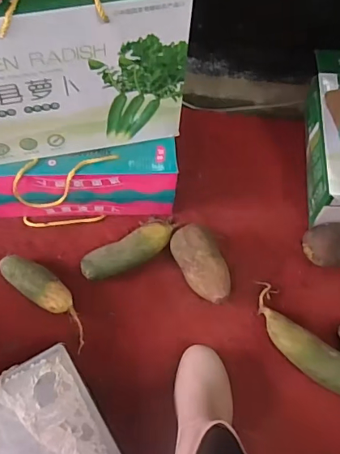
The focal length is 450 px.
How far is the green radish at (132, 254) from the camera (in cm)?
79.8
